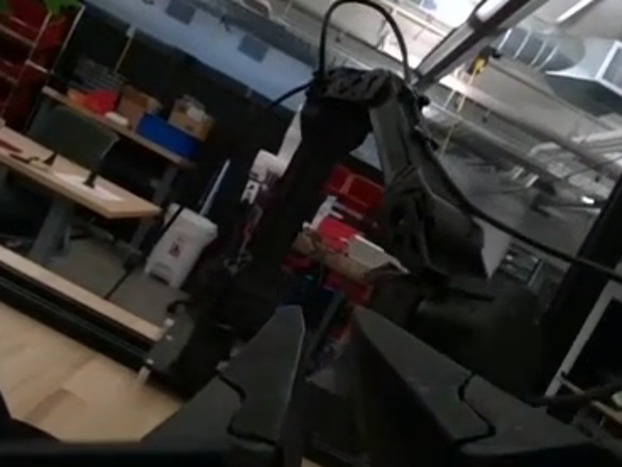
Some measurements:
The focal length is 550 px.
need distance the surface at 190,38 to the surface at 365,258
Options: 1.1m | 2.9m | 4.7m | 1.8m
2.9m
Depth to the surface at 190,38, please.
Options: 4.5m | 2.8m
4.5m
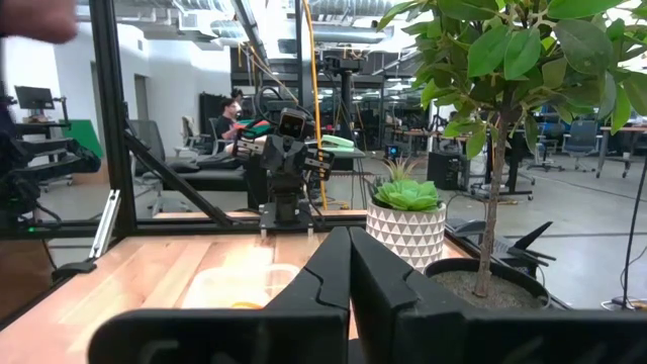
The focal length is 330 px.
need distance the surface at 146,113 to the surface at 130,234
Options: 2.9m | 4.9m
4.9m
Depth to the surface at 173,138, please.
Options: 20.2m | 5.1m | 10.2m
5.1m
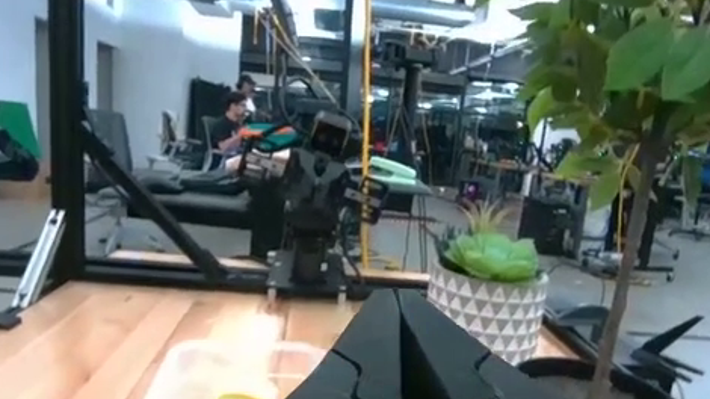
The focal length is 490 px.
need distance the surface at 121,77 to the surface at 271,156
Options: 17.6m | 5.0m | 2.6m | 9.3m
5.0m
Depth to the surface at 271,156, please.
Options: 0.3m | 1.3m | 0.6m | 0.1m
0.6m
